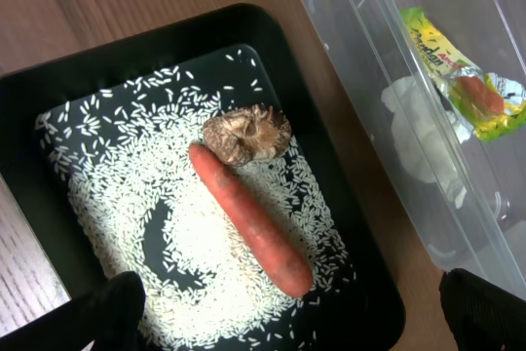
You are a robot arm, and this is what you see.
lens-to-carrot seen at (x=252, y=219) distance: 22.2 centimeters
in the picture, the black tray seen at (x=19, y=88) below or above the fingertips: above
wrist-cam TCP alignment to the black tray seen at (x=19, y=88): 15.8 centimeters left, 3.8 centimeters up
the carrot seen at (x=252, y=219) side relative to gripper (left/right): left
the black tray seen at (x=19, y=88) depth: 18.2 centimeters
